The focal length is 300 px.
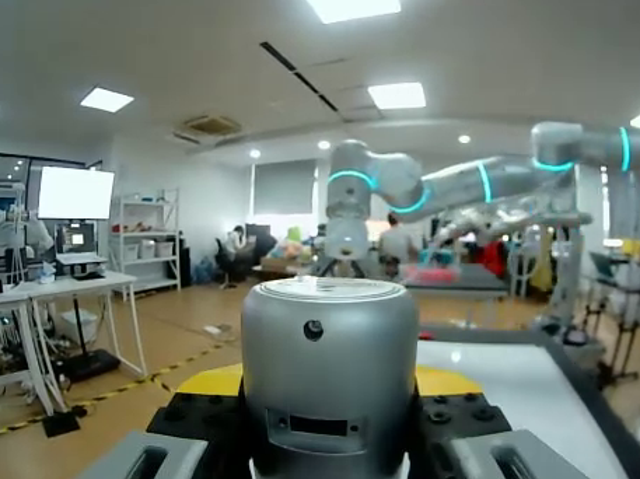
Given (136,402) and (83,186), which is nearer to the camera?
(136,402)

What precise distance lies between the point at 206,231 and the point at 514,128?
219.31 inches

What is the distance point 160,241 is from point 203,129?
200.6 centimetres

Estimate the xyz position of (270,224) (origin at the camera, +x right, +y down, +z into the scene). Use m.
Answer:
(-0.949, -0.283, 5.697)

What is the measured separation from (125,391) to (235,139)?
4234 mm

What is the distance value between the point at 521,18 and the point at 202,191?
18.367 feet

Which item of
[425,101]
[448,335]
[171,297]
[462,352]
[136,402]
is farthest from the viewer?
[171,297]

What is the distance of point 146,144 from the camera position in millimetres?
4318

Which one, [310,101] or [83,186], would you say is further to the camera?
[310,101]

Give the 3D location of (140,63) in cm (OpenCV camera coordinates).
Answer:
(-176.5, -169.5, 211.8)

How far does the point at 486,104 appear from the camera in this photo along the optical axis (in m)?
2.958

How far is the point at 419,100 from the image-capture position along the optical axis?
3111mm

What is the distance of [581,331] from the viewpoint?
5.039 feet

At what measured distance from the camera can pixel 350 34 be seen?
200.4 centimetres

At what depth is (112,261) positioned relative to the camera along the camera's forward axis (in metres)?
3.744

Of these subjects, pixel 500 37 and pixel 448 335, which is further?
pixel 500 37

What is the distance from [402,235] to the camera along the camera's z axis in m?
4.283

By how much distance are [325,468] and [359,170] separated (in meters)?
0.602

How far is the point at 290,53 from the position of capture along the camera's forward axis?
2.318 m

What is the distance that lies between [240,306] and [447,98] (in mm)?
3763

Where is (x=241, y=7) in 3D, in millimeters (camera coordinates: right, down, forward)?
(-595, -1681, 1617)

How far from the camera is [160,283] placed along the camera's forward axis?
430.6 centimetres

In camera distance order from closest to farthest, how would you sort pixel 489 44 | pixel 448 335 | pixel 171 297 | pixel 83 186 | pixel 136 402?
pixel 448 335, pixel 136 402, pixel 83 186, pixel 489 44, pixel 171 297
